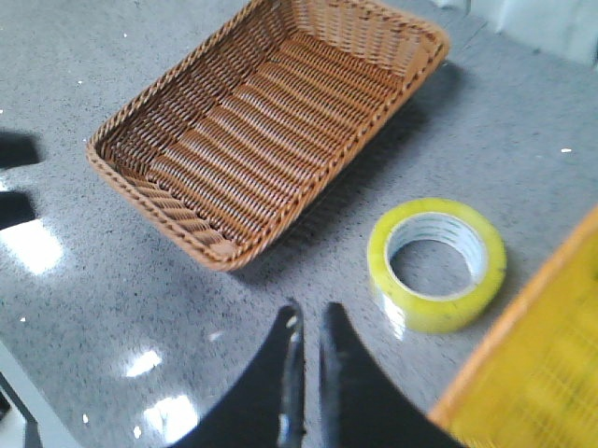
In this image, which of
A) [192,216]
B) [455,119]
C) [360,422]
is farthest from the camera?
[455,119]

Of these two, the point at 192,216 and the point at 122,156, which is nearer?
the point at 192,216

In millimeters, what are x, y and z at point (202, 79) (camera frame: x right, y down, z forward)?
(-119, -159, 544)

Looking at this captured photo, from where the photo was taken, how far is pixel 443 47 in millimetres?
466

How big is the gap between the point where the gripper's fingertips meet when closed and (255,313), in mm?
326

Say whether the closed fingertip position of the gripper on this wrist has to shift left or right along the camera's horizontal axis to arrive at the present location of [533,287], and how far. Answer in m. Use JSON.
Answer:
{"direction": "right", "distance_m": 0.168}

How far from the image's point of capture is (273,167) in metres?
0.50

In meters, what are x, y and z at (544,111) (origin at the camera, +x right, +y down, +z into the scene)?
(0.257, -0.109, 0.490)

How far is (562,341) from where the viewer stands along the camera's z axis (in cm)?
36.8

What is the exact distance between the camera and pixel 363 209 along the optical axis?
1.538 ft

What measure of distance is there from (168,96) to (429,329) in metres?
0.37

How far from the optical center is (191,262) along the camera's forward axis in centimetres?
47.1

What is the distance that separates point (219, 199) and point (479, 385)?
0.30m

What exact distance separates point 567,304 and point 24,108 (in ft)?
2.26

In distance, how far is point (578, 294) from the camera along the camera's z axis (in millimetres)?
380

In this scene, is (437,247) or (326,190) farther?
(326,190)

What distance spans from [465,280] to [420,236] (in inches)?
2.23

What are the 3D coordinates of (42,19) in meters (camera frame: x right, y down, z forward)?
(-0.416, -0.312, 0.737)

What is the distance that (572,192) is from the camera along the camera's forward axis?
1.443ft

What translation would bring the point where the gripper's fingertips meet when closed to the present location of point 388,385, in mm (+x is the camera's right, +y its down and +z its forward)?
(14, -3, -40)

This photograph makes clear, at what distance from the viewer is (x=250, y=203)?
48.0cm

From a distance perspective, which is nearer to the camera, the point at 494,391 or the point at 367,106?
the point at 494,391

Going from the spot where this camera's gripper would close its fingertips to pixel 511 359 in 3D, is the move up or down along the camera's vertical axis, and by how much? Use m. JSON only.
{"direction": "down", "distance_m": 0.076}

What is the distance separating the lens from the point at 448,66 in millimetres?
541

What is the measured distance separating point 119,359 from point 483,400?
0.32 metres

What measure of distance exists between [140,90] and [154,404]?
403 mm

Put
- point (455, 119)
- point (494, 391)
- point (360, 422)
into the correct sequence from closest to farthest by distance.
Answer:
point (360, 422), point (494, 391), point (455, 119)
